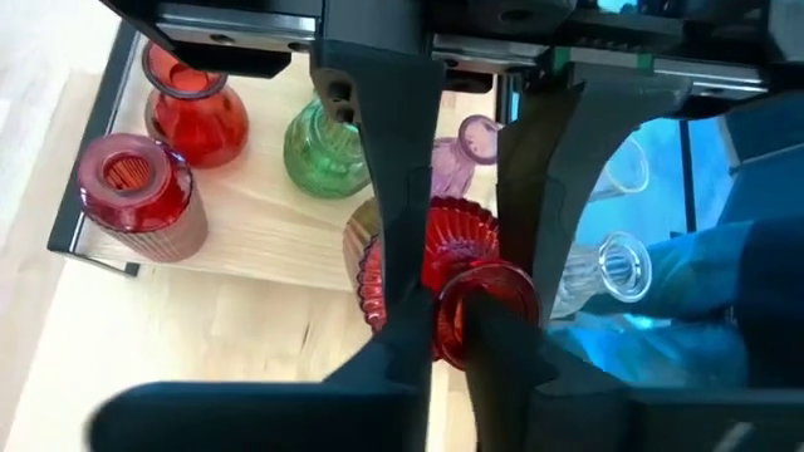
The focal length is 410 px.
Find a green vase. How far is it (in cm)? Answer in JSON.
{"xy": [324, 163], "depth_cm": 27.6}
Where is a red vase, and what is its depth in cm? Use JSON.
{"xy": [196, 118], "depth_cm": 26.4}
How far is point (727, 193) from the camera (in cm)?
211.2
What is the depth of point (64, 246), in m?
0.245
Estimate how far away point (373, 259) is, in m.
0.129
